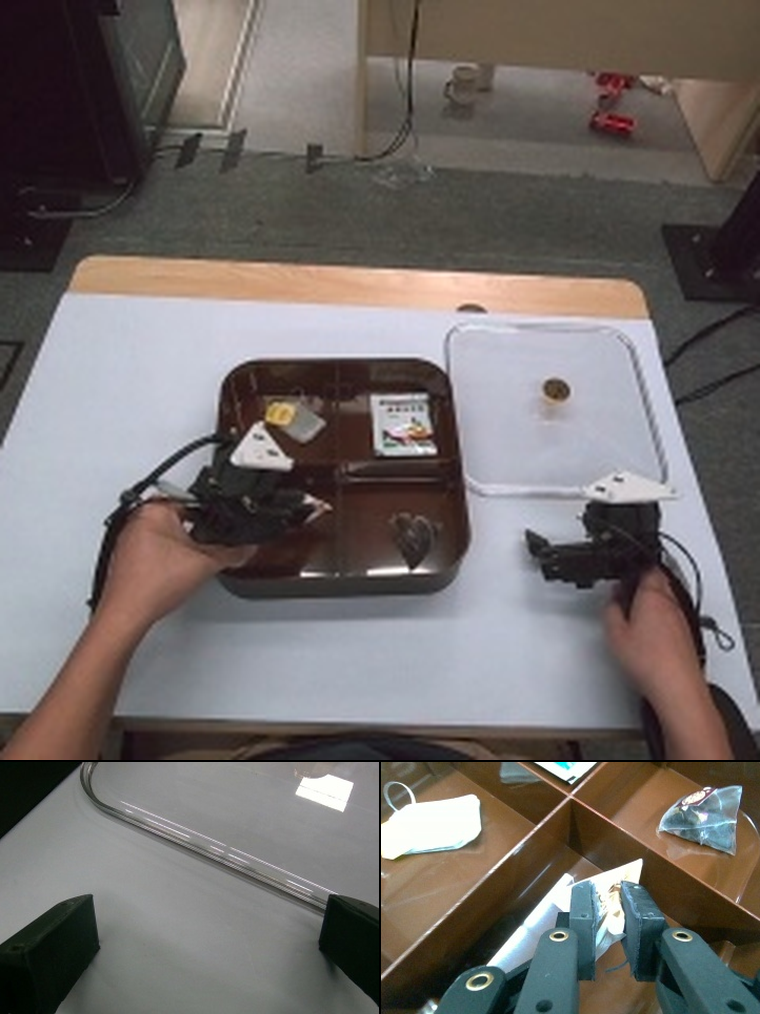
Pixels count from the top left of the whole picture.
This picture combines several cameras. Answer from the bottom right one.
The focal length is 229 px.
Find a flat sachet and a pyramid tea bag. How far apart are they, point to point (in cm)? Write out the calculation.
Flat sachet: at (428, 824), depth ≈ 15.2 cm
Pyramid tea bag: at (704, 816), depth ≈ 16.1 cm
Difference in the image plane ≈ 19.0 cm
Depth difference = 16.1 − 15.2 = 0.9 cm
Straight-line distance = √(difference in the image plane² + depth difference²) = √(19.0² + 0.9²) = 19.0 cm
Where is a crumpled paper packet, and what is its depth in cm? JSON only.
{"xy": [610, 880], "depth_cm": 10.0}
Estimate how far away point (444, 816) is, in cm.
15.5
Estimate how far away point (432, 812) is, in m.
0.156
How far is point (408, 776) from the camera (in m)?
0.165
